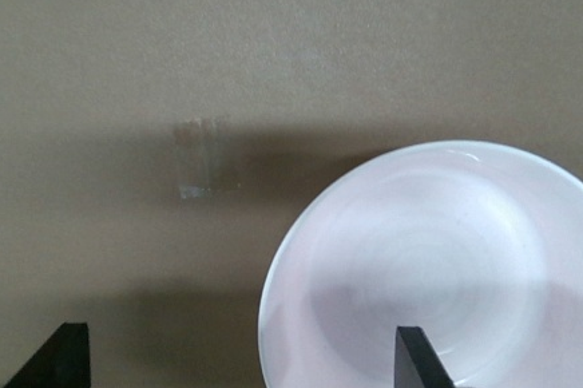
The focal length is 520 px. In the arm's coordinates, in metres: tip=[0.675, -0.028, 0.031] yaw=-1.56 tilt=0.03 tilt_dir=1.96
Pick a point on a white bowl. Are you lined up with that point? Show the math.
White bowl: pixel (470, 241)
Going straight down, the gripper lands at: (253, 289)
Error right in the picture ≈ 0.083 m
Error up in the picture ≈ 0.018 m
Picture right, in the arm's axes = (cos(yaw), sin(yaw)) = (cos(-1.56), sin(-1.56)) = (0.011, -1.000)
Picture up, in the arm's axes = (-sin(yaw), cos(yaw)) = (1.000, 0.011)
Move = error right × picture right + error up × picture up = 0.083 × (0.011, -1.000) + 0.018 × (1.000, 0.011) = (0.019, -0.083) m
New position = tip + move = (0.675, -0.028) + (0.019, -0.083) = (0.694, -0.111) m
Length of the move = √(0.019² + (-0.083)²) = 0.085 m
Lined up (within 0.02 m)? 0.085 ≥ 0.02, so no
